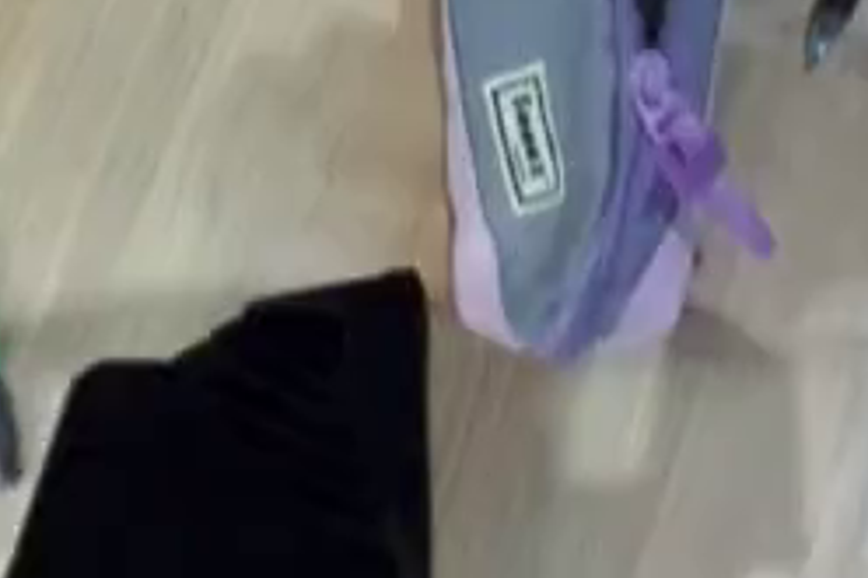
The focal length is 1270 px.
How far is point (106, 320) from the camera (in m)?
0.391
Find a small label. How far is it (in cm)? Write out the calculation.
Position in the image: (516, 92)
Endpoints: (512, 71), (544, 207)
Apparent size = √((544 - 512)² + (207 - 71)²) = 140 px
True size ≈ 3.8 cm
Depth = focal length · true size / apparent size = 1270 · 3.8 / 140 = 34.5 cm
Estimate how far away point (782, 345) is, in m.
0.406
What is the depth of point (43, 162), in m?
0.397
